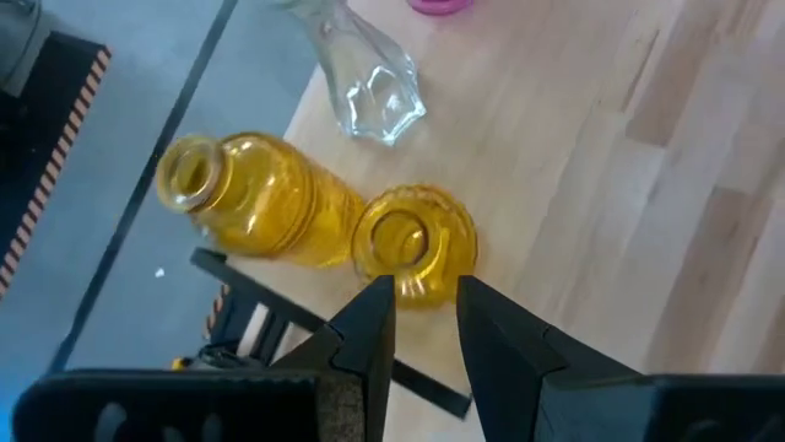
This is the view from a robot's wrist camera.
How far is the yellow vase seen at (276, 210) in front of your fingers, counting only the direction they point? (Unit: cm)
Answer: ~8.0 cm
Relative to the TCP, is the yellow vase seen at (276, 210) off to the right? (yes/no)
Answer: no
